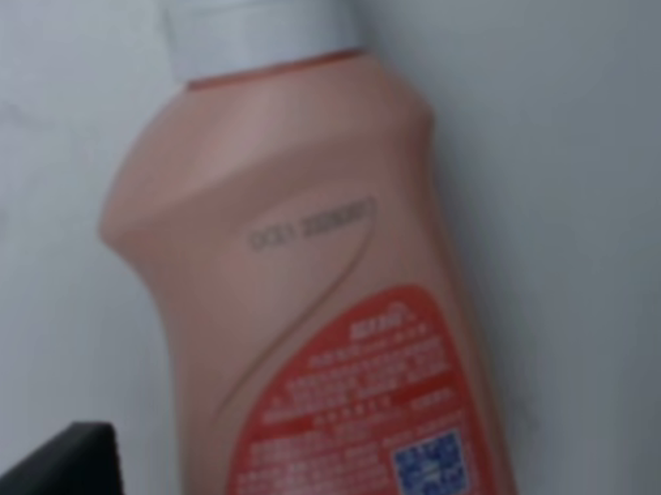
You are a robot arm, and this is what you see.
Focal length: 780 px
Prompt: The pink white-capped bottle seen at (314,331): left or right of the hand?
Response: left

